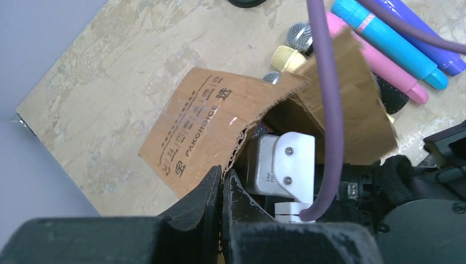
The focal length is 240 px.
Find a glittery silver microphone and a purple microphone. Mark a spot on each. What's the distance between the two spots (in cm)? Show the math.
Glittery silver microphone: pixel (300, 33), depth: about 40.9 cm
Purple microphone: pixel (447, 59), depth: about 38.4 cm
Difference in the image plane: about 24.1 cm
Depth difference = 40.9 - 38.4 = 2.5 cm
Total distance = sqrt(difference in the image plane^2 + depth difference^2) = sqrt(24.1^2 + 2.5^2) = 24.2 cm
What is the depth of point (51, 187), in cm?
50.3
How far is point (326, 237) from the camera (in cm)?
3.1
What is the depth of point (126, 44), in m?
0.522
